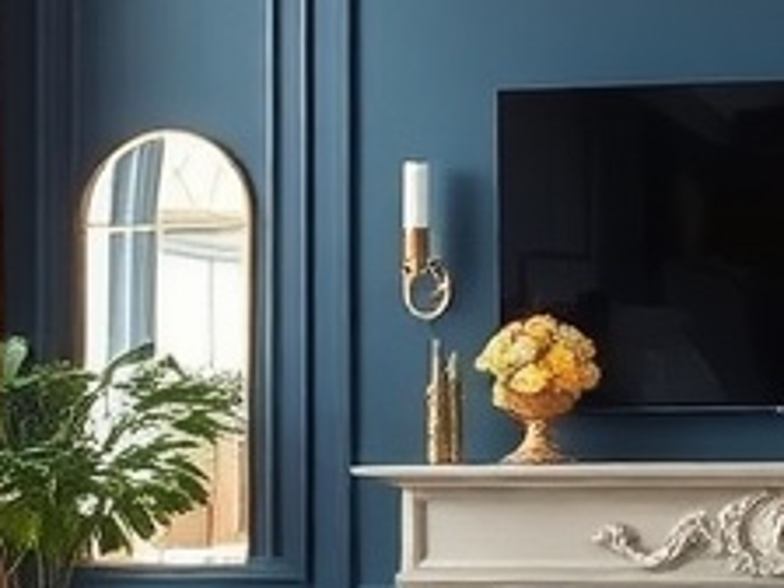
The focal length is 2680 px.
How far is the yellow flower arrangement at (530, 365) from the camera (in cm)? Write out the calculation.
Opposite edges: (475, 365), (599, 365)
True size: about 28.0 cm
Apparent size = 599 - 475 = 124 px
Distance = focal length * true size / apparent size = 2680 * 28.0 / 124 = 605.2 cm
